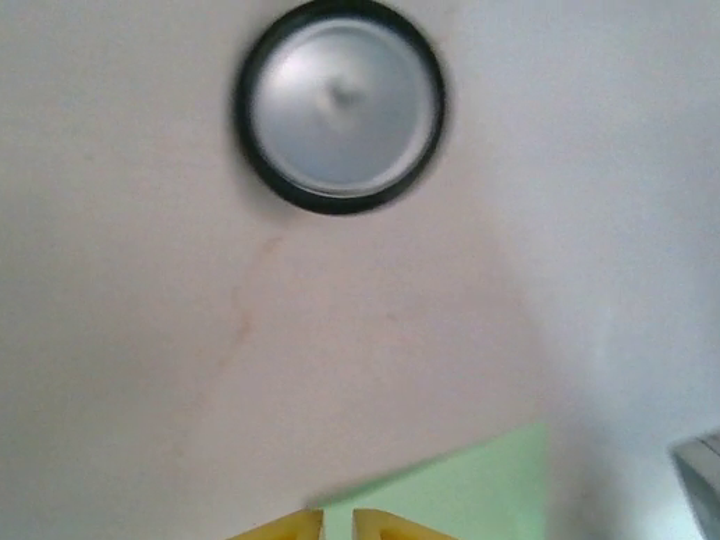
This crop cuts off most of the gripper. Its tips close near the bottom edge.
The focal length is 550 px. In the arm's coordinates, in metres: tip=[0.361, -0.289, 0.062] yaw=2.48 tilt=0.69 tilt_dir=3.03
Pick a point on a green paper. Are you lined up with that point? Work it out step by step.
Green paper: pixel (478, 494)
Where the gripper would land if it went straight down: (233, 466)
Gap right in the picture ≈ 0.085 m
Gap up in the picture ≈ -0.028 m
Picture right, in the arm's axes = (cos(yaw), sin(yaw)) = (cos(2.48), sin(2.48)) = (-0.789, 0.614)
Picture up, in the arm's axes = (-sin(yaw), cos(yaw)) = (-0.614, -0.789)
Move = gap right · picture right + gap up · picture up = 0.085 · (-0.789, 0.614) + (-0.028) · (-0.614, -0.789) = (-0.050, 0.074) m
New position = tip + move = (0.361, -0.289) + (-0.050, 0.074) = (0.311, -0.215) m
Length of the move = √((-0.050)² + 0.074²) = 0.089 m
Lined up (within 0.02 m)? 0.089 ≥ 0.02, so no
